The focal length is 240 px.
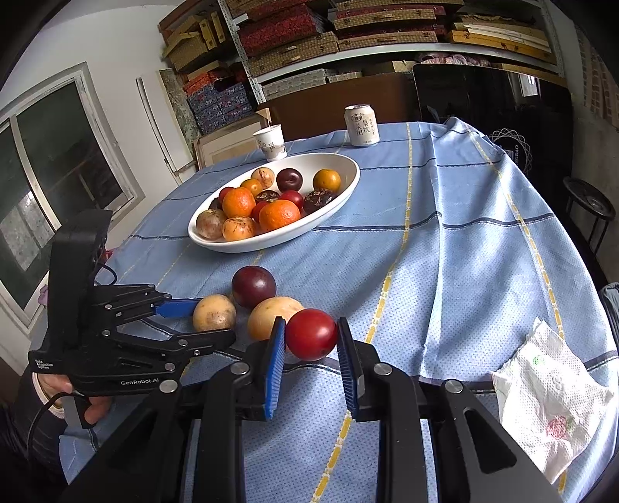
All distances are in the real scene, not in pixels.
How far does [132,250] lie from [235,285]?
42.2 centimetres

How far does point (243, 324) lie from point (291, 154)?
0.487 m

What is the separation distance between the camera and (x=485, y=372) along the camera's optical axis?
0.361 ft

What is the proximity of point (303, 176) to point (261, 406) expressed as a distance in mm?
380

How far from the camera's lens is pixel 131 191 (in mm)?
1201

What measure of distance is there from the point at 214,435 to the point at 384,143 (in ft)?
1.777

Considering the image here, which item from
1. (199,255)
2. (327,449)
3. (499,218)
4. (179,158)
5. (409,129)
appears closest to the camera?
(327,449)

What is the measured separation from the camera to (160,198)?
1348 millimetres

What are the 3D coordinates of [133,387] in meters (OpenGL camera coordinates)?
(-0.110, -0.076, -0.102)

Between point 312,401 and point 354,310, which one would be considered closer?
point 312,401

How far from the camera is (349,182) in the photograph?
0.957ft

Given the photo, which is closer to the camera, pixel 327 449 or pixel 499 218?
pixel 327 449

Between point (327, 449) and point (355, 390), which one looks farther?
point (327, 449)

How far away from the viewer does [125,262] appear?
0.403m

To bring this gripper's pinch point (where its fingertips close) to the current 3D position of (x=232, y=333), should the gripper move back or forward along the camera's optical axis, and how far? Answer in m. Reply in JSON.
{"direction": "forward", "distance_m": 0.056}

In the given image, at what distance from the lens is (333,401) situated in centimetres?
12.9

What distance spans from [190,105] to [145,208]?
34.52 inches

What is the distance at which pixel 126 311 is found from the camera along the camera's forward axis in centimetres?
16.1

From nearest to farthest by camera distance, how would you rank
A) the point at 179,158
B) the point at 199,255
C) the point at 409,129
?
1. the point at 199,255
2. the point at 409,129
3. the point at 179,158

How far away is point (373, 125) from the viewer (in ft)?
1.398

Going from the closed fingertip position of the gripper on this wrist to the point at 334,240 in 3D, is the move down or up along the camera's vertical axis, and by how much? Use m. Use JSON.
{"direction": "up", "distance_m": 0.062}

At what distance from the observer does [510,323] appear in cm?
12.3

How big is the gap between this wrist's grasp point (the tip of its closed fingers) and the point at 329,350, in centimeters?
1.9

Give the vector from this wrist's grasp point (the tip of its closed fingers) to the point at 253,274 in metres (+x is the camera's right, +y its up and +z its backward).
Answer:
(-0.051, 0.027, -0.071)

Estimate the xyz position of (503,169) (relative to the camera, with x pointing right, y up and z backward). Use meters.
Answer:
(0.267, 0.131, -0.230)

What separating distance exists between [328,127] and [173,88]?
123.5 centimetres

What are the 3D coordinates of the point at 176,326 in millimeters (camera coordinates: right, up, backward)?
(-145, -67, -221)
